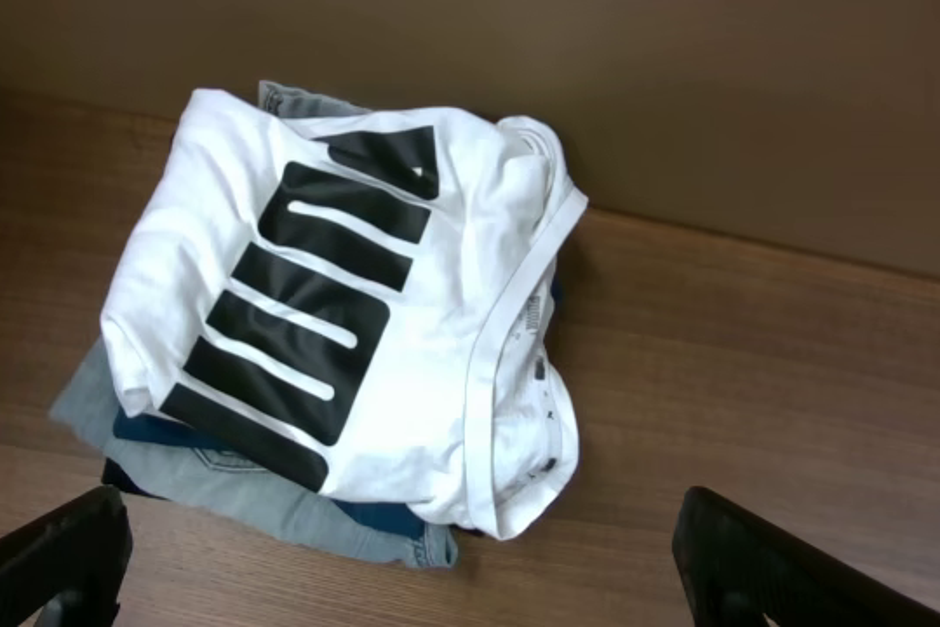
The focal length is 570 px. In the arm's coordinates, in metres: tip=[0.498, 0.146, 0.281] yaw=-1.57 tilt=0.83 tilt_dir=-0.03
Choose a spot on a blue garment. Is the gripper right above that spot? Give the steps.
Blue garment: at (389, 516)
Spot straight below the gripper: (387, 530)
Offset right in the image ≈ 0.000 m
Offset up in the image ≈ 0.007 m
Image right, in the arm's axes = (cos(yaw), sin(yaw)) = (cos(-1.57), sin(-1.57)) = (0.001, -1.000)
Image up, in the arm's axes = (-sin(yaw), cos(yaw)) = (1.000, 0.001)
Move = offset right × image right + offset up × image up = 0.000 × (0.001, -1.000) + 0.007 × (1.000, 0.001) = (0.007, 0.000) m
Goal = tip + move = (0.498, 0.146) + (0.007, 0.000) = (0.505, 0.146) m
Distance to move = √(0.007² + 0.000²) = 0.007 m
Lined up (within 0.02 m)? 0.007 < 0.02, so yes
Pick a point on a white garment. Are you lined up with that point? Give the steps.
White garment: at (430, 225)
Spot straight below the gripper: (387, 530)
Offset right in the image ≈ 0.018 m
Offset up in the image ≈ 0.151 m
Image right, in the arm's axes = (cos(yaw), sin(yaw)) = (cos(-1.57), sin(-1.57)) = (0.001, -1.000)
Image up, in the arm's axes = (-sin(yaw), cos(yaw)) = (1.000, 0.001)
Move = offset right × image right + offset up × image up = 0.018 × (0.001, -1.000) + 0.151 × (1.000, 0.001) = (0.151, -0.018) m
Goal = tip + move = (0.498, 0.146) + (0.151, -0.018) = (0.649, 0.128) m
Distance to move = √(0.151² + (-0.018)²) = 0.152 m
Lined up (within 0.02 m)? 0.152 ≥ 0.02, so no
